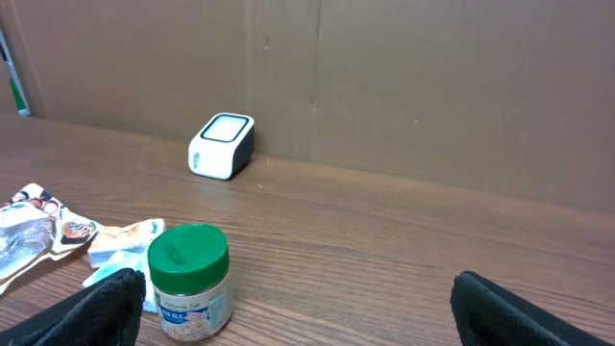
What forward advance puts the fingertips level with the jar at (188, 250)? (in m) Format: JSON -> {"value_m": 0.137}
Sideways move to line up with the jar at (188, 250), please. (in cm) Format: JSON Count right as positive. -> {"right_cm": -9.8}
